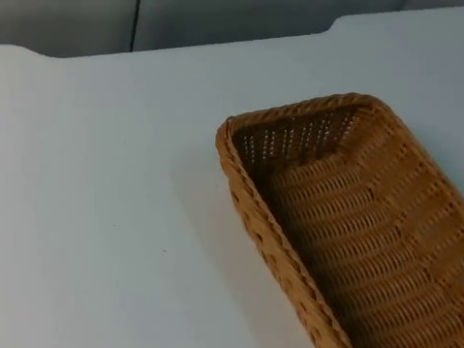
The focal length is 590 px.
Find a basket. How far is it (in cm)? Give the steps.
Location: (351, 241)
Edges: (287, 298), (461, 195)
Apparent size = sqrt((461 - 287)^2 + (298 - 195)^2) = 202 px
Real size: about 18.6 cm
Depth = focal length * real size / apparent size = 590 * 18.6 / 202 = 54.3 cm
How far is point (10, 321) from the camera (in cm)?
46.3
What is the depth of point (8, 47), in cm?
64.0
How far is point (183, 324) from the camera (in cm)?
48.7
